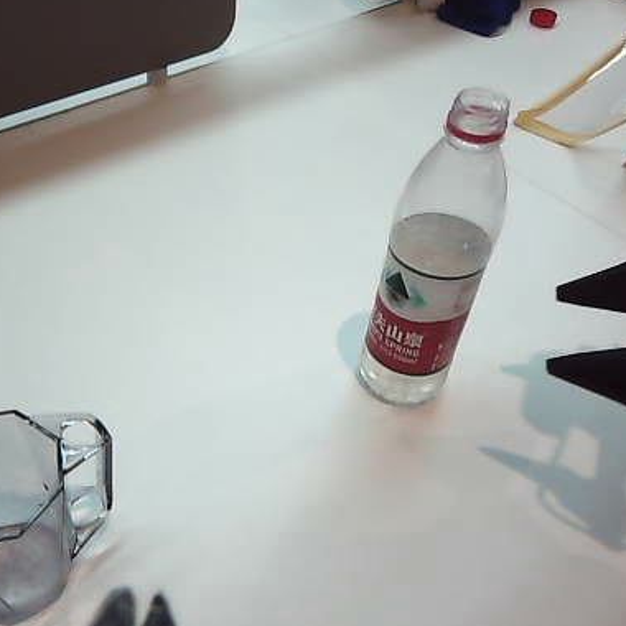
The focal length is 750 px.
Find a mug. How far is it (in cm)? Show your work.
Pixel: (7, 498)
Edges: (7, 411), (7, 621)
Apparent size = 621 − 411 = 210 px
Physical size ≈ 12.4 cm
Distance from the camera = focal length × physical size ÷ apparent size = 750 × 12.4 ÷ 210 = 44.3 cm
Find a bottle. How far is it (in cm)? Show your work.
Pixel: (453, 198)
Edges: (392, 228), (486, 263)
Apparent size = √((486 − 392)² + (263 − 228)²) = 100 px
Physical size ≈ 6.1 cm
Distance from the camera = focal length × physical size ÷ apparent size = 750 × 6.1 ÷ 100 = 45.8 cm
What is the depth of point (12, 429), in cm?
41.4
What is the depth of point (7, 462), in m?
0.434
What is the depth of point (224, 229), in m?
0.688
